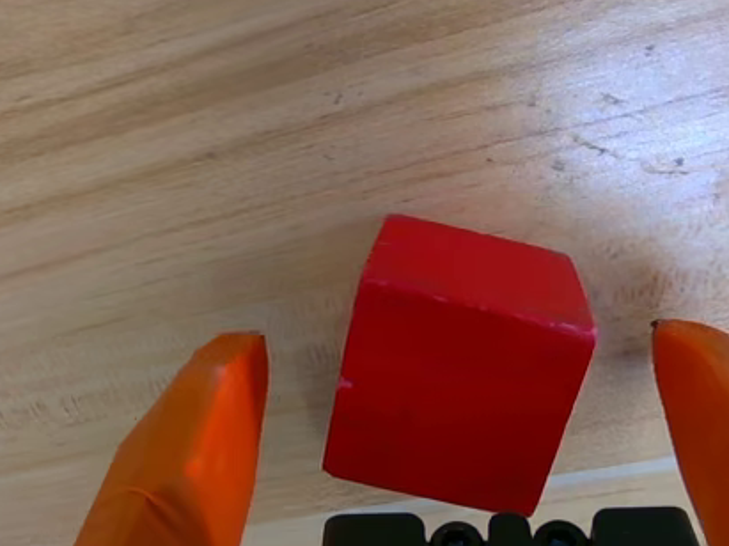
[INFO] lens-to-red cube seen at (456, 360) distance (centimeters): 11
[INFO] the red cube seen at (456, 360) to the surface at (435, 210) dist (centimeters): 5
[INFO] the surface at (352, 57) vs the surface at (499, 458) nearer: surface at (499, 458)
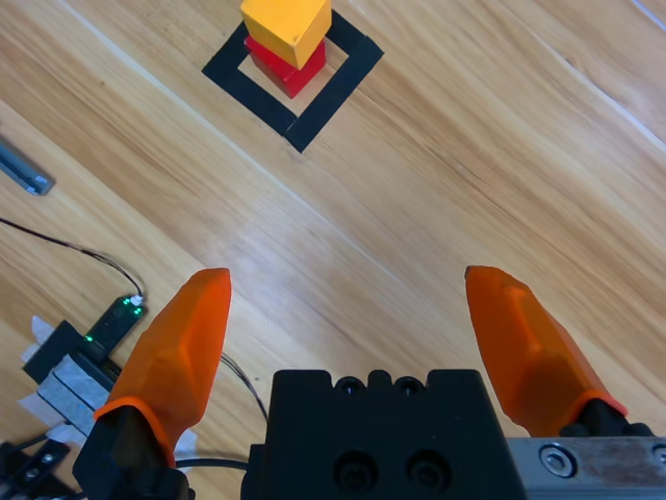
[INFO] lens-to-green light seen at (110, 322) distance (centimeters): 32
[INFO] the surface at (431, 101) to the green light seen at (110, 322) dist (centimeters): 31
[INFO] the surface at (431, 101) vs the surface at (539, 379) nearer: surface at (539, 379)
